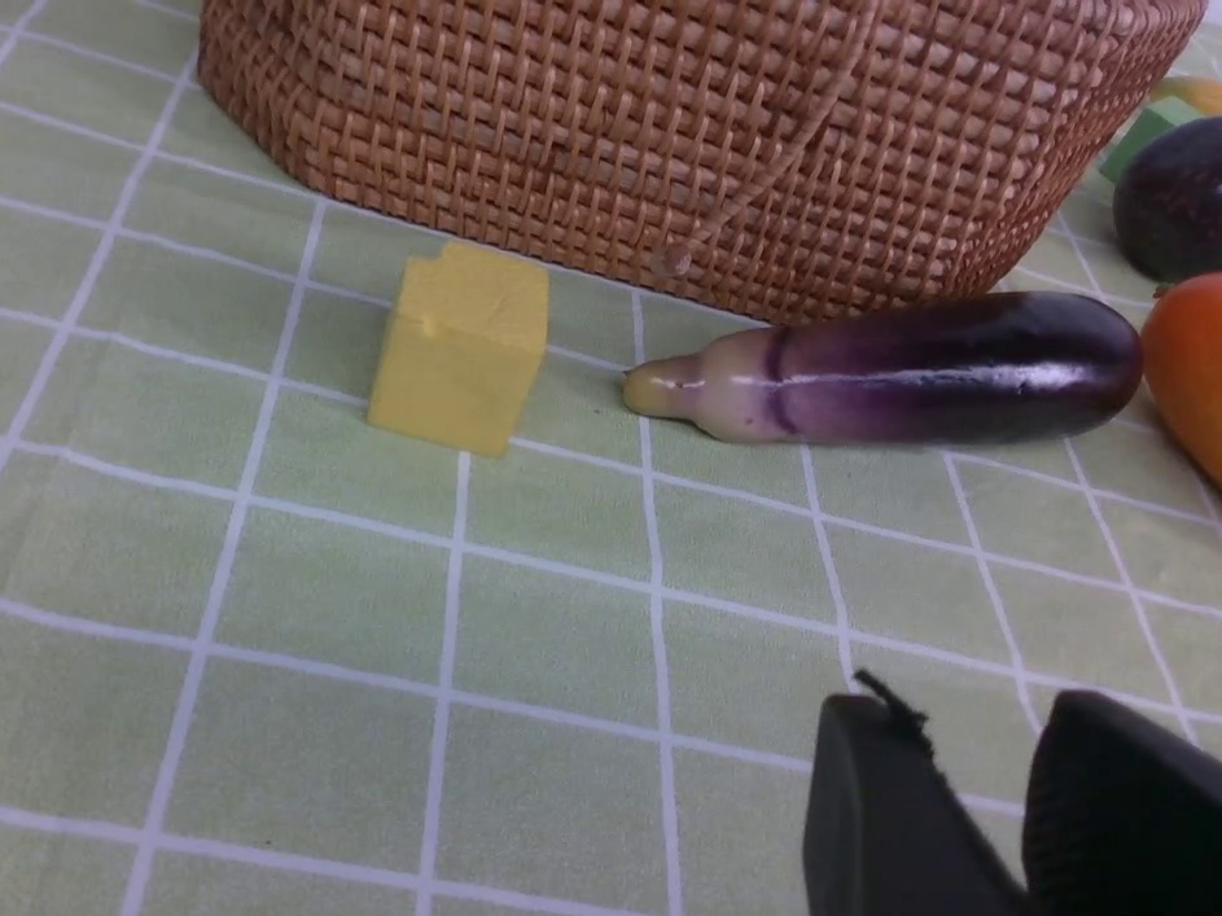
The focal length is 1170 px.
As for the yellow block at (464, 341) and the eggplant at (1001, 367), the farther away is the eggplant.
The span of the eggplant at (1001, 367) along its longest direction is 5.7in.
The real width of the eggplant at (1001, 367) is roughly 1.4in.
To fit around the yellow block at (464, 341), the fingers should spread 1.4in.
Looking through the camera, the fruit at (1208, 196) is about 17.2in away.
